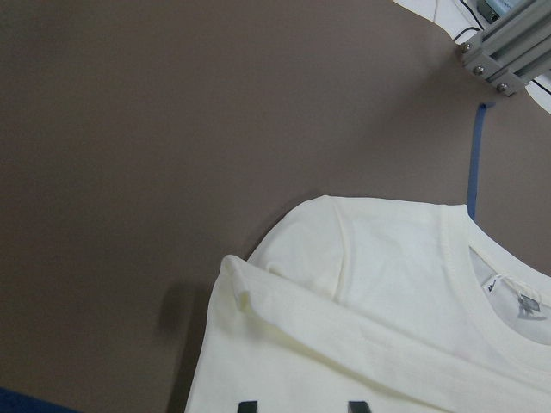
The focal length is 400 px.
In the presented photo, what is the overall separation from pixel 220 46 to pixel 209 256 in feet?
0.505

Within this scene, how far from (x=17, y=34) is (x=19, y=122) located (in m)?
0.057

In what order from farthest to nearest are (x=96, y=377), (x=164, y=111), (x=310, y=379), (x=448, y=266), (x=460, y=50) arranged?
(x=460, y=50) > (x=448, y=266) > (x=164, y=111) > (x=310, y=379) > (x=96, y=377)

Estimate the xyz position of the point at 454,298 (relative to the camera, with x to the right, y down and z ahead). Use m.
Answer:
(0.134, 0.068, 0.300)

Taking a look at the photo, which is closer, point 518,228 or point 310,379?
point 310,379

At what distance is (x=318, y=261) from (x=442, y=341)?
0.110m

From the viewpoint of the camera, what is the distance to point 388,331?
0.265 meters

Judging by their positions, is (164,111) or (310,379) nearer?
(310,379)

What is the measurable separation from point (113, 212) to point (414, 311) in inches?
8.18

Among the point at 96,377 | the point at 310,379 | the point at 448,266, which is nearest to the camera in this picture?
the point at 96,377

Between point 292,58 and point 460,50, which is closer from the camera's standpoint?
point 292,58

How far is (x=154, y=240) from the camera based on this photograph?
22.3 cm

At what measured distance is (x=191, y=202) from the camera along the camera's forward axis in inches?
9.43

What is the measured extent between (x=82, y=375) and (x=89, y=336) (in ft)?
0.058

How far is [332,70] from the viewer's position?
0.325 m

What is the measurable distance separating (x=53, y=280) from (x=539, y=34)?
41.5 cm

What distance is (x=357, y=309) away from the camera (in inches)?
10.27

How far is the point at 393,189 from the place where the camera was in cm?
31.1

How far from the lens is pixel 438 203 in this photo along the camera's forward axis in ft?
1.071

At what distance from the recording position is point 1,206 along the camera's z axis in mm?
198

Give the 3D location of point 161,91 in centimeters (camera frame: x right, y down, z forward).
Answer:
(-7.3, -7.5, 25.5)

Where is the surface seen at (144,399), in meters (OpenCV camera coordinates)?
(-0.065, 0.094, 0.197)

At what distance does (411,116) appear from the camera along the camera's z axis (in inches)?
13.63
